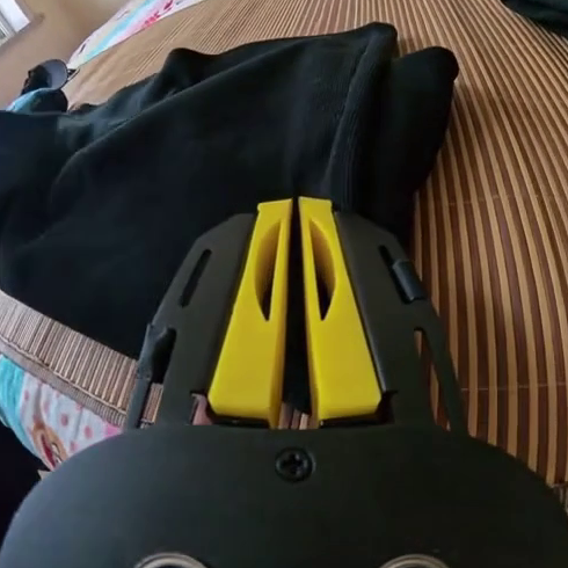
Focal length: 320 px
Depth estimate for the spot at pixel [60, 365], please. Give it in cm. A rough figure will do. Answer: 22 centimetres
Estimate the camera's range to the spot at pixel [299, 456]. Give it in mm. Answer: 53 millimetres
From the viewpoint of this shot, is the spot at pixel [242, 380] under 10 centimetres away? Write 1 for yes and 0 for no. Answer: 1
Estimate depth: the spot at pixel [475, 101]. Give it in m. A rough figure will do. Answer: 0.18 metres
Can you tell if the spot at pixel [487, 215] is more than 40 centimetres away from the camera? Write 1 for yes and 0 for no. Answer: 0
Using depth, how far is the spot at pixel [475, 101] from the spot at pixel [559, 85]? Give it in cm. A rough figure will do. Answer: 8 centimetres
